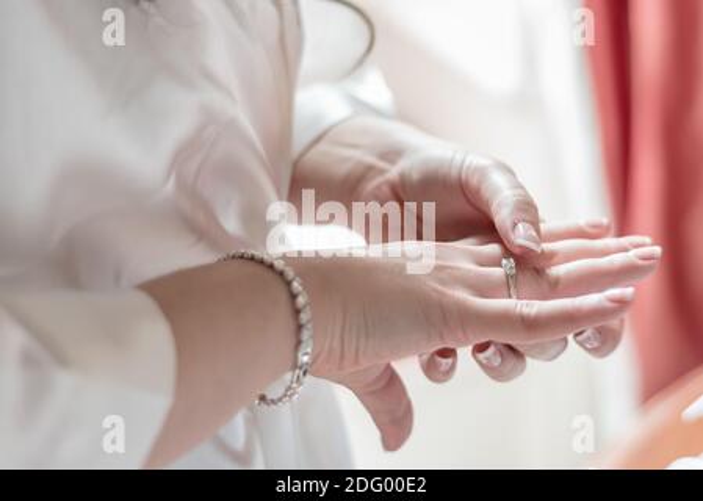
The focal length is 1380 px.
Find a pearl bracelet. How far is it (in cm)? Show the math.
Location: (301, 323)
Edges: (271, 255), (299, 392)
Apparent span = sqrt((299 - 271)^2 + (392 - 255)^2) = 140 px
True span ≈ 6.5 cm
Depth = focal length * true span / apparent span = 1380 * 6.5 / 140 = 64.1 cm
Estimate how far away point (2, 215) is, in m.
0.648
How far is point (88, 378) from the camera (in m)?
0.572
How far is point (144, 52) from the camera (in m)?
0.697
